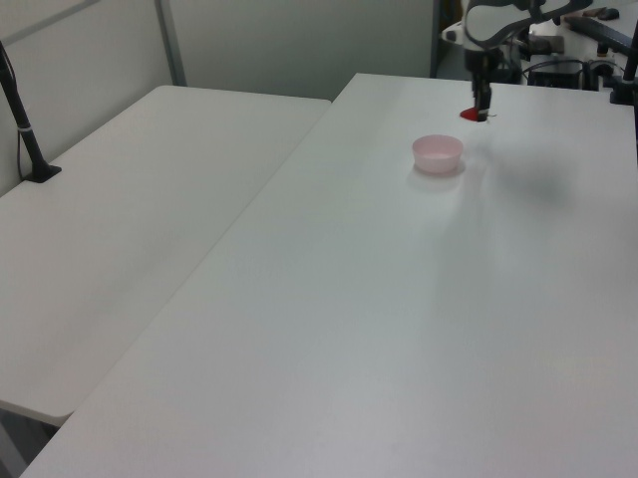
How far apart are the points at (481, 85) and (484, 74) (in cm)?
2.4
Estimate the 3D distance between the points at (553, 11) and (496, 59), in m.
0.28
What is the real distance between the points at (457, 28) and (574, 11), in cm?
31.8
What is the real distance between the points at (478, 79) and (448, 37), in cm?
11.5
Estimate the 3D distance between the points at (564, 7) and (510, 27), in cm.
10.5
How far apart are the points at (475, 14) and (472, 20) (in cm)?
1.3
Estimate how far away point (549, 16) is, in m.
1.06
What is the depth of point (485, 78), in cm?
133.6
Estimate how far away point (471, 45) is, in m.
1.29
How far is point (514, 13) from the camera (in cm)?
109.2
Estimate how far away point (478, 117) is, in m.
1.41
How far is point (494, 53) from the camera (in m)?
1.31
